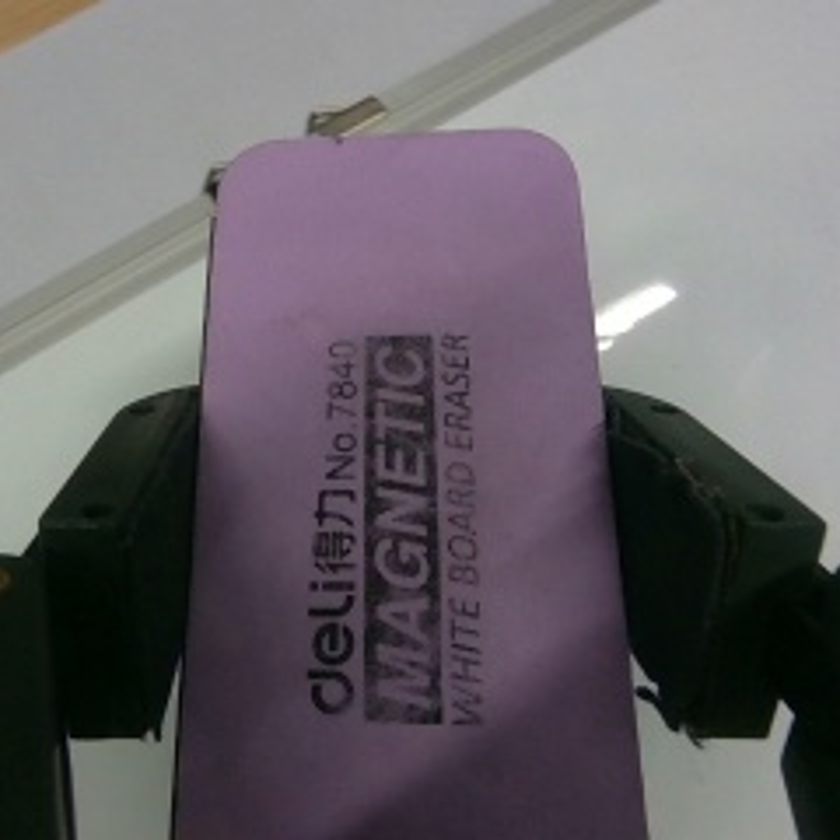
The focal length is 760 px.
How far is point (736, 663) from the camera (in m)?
0.066
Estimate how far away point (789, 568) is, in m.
0.063
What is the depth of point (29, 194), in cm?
22.1
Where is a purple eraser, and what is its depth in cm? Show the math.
Location: (407, 670)
Edges: (201, 486), (607, 486)
Size in pixels = 607 - 201 = 406 px
Real size ~ 4.3 cm
Distance = focal length * real size / size in pixels = 760 * 4.3 / 406 = 8.0 cm
